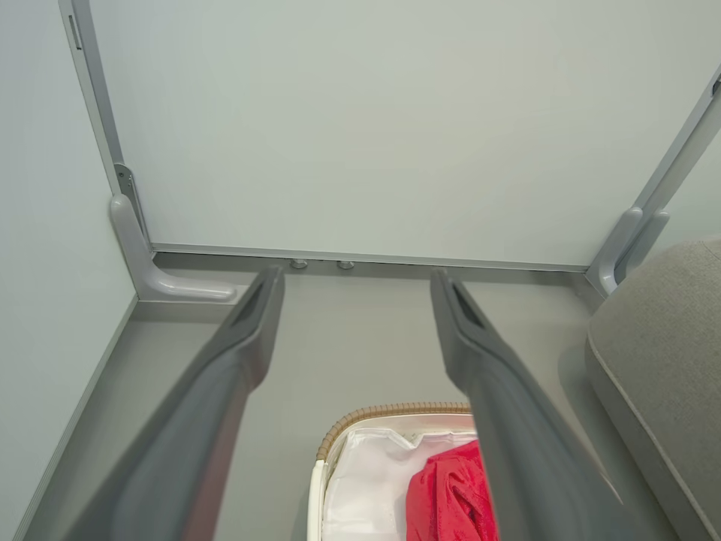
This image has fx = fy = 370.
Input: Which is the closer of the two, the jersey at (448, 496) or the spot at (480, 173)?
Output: the jersey at (448, 496)
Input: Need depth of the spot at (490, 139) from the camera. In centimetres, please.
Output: 62.1 centimetres
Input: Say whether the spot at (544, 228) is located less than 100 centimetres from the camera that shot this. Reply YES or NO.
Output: YES
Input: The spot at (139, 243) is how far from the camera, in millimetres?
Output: 531 millimetres
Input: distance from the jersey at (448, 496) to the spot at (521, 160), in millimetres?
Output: 549 millimetres
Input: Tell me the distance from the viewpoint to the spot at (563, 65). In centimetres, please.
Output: 55.7 centimetres
